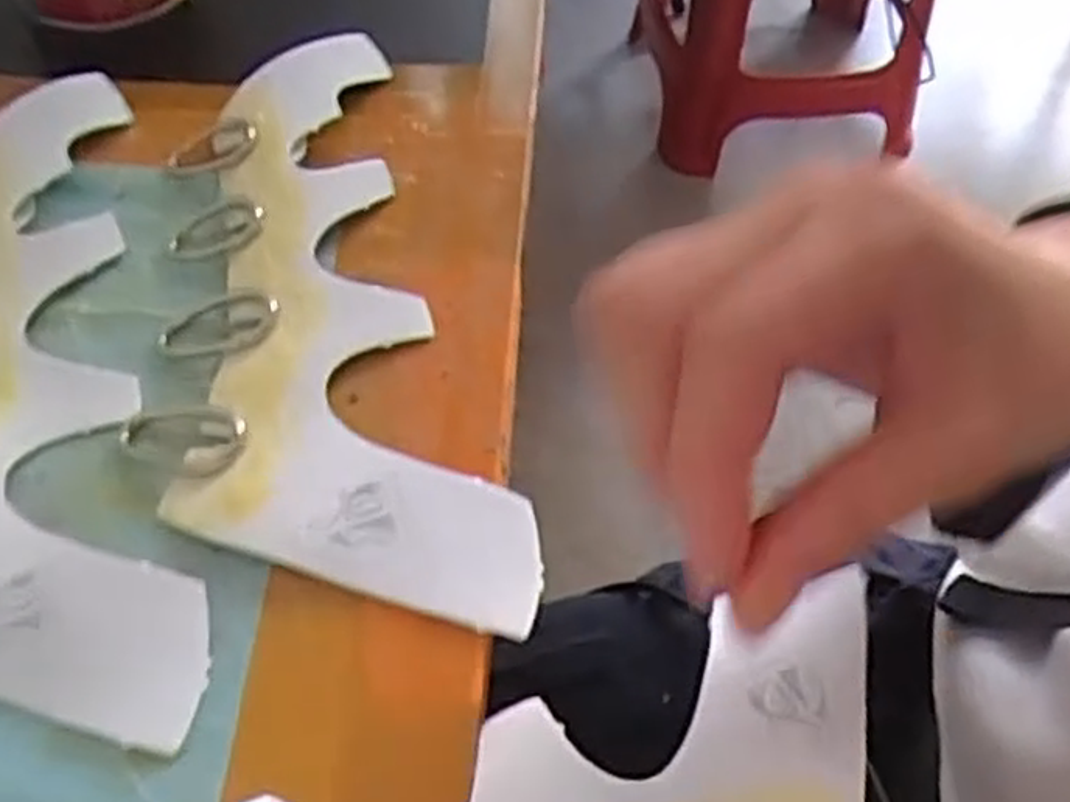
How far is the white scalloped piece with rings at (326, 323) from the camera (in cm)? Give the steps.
Edge pixels: (348, 35), (352, 592)
Physical size ≈ 15.5 cm
Size in pixels = √((352 - 348)² + (592 - 35)²) = 557 px
Focal length ≈ 1110 px
Distance = focal length × physical size / size in pixels = 1110 × 15.5 / 557 = 30.9 cm
